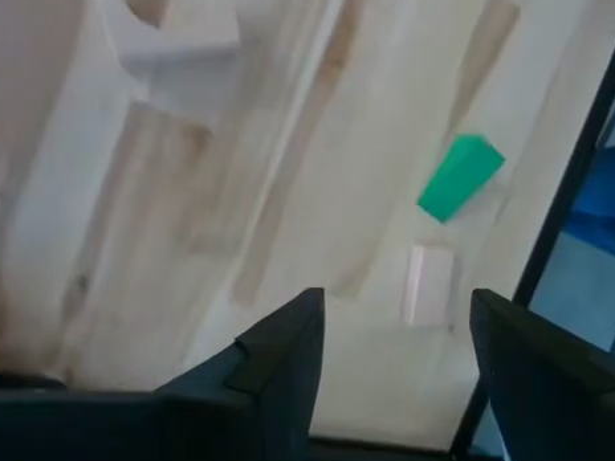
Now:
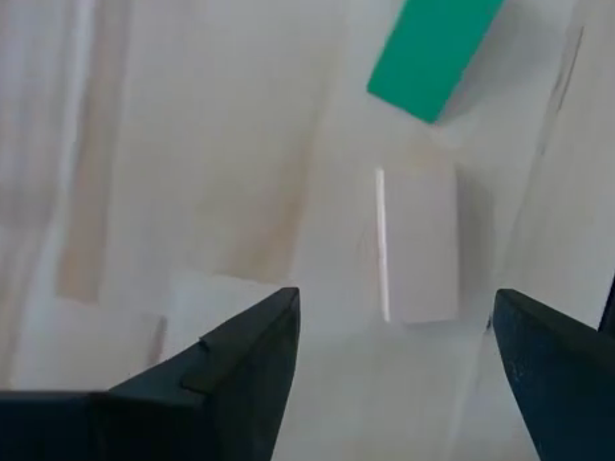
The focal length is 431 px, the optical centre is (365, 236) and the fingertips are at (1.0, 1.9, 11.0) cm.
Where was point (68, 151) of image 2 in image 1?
[256, 216]
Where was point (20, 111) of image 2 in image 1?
[233, 190]
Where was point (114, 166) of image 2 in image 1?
[280, 227]
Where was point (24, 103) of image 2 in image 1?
[237, 186]
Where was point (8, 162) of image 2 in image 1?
[219, 220]
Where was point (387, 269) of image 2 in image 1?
[411, 297]
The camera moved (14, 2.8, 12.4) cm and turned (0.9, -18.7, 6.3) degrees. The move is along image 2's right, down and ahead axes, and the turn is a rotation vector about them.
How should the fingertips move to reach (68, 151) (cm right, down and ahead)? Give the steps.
Same point in image 1: (256, 216)
Lens distortion: small
With the camera's turn undone = (256, 216) rotated by (-0.9, 18.7, -6.3) degrees = (398, 227)
Shift in x = 398 − 68 = 330 px
Pixels from centre = 398 − 365 = 33 px
Depth = (focal length × move right − pixels from centre × move ahead) ÷ shift = (431 × 14 − 33 × 12.4) ÷ 330 = (6034 − 409.2) ÷ 330 = 5624.8 ÷ 330 = 17.0 cm
Right of the camera ≈ -11.9 cm
Down from the camera ≈ -3.4 cm
From the fingertips = (right, down, depth) − fingertips = (-11.9, -3.4, 17.0) − (1.0, 1.9, 11.0) = (-12.9, -5.3, 6.0) cm
Between the fingers? no
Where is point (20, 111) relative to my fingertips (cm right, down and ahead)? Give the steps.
Same point in image 1: (233, 190)
Lens distortion: small
With the camera's turn undone = (233, 190) rotated by (-0.9, 18.7, -6.3) degrees = (374, 205)
Shift in x = 374 − 20 = 354 px
Pixels from centre = 374 − 365 = 9 px
Depth = (focal length × move right − pixels from centre × move ahead) ÷ shift = (431 × 14 − 9 × 12.4) ÷ 354 = (6034 − 111.6) ÷ 354 = 5922.4 ÷ 354 = 16.7 cm
Right of the camera ≈ -13.6 cm
Down from the camera ≈ -4.9 cm
From the fingertips = (right, down, depth) − fingertips = (-13.6, -4.9, 16.7) − (1.0, 1.9, 11.0) = (-14.6, -6.8, 5.7) cm
Between the fingers? no
